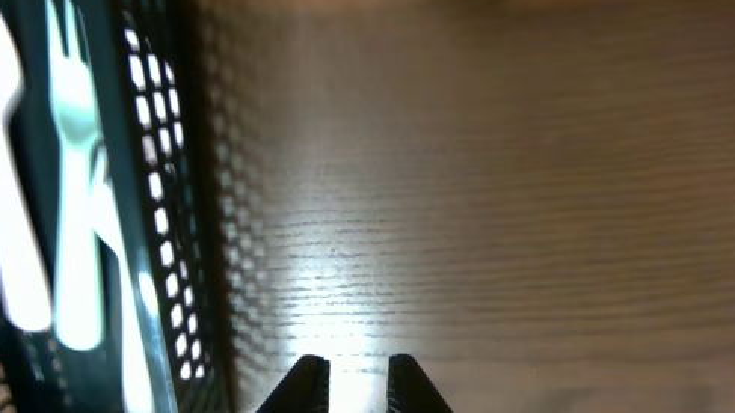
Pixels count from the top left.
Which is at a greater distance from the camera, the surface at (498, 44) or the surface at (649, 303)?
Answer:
The surface at (649, 303)
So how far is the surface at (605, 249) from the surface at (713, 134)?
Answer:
2.5 inches
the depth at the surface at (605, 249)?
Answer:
8.7 inches
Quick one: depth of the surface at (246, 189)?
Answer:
8.6 inches
